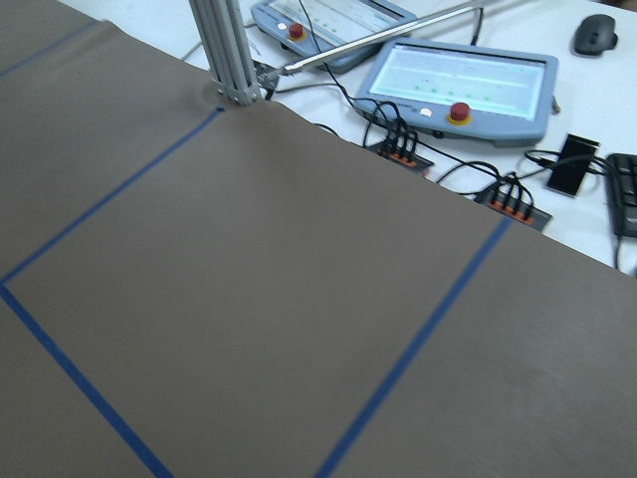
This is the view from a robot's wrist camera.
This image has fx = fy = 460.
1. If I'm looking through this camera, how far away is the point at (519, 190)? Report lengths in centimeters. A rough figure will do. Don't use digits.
sixty-one centimetres
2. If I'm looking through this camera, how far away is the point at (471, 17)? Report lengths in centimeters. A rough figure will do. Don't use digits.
ninety-five centimetres
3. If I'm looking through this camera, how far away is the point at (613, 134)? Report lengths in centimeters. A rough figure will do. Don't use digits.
seventy-one centimetres
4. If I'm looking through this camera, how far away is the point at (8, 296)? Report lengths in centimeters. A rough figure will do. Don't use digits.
fifty-two centimetres
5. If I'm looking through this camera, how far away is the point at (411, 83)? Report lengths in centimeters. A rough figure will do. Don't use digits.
eighty centimetres
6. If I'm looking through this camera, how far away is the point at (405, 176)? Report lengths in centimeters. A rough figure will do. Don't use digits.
fifty-six centimetres
